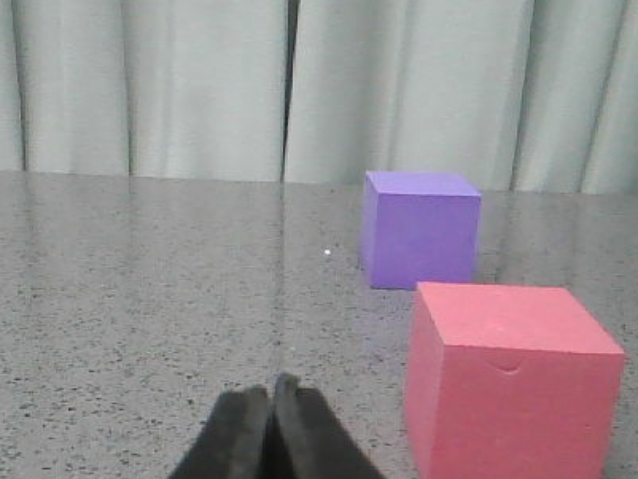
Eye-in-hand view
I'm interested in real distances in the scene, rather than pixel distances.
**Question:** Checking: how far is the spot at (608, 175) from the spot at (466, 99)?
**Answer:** 15.3 cm

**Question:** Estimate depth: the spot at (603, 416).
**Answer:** 26.9 cm

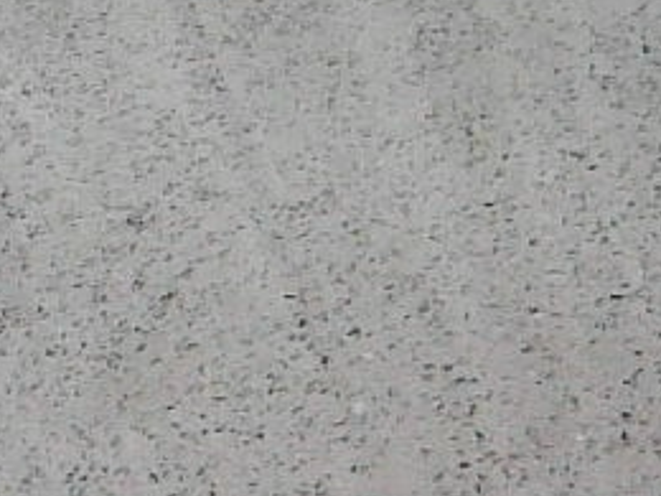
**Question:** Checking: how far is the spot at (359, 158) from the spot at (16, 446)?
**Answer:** 12.3 cm

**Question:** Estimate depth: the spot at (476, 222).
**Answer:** 33.2 cm

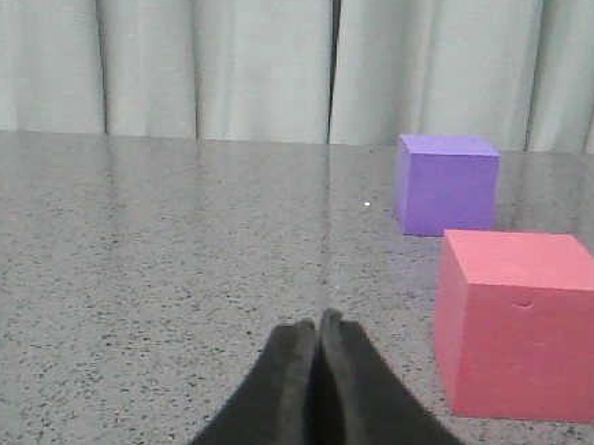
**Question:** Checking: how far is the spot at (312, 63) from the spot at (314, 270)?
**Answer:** 35.0 cm

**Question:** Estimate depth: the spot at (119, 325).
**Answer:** 34.2 cm

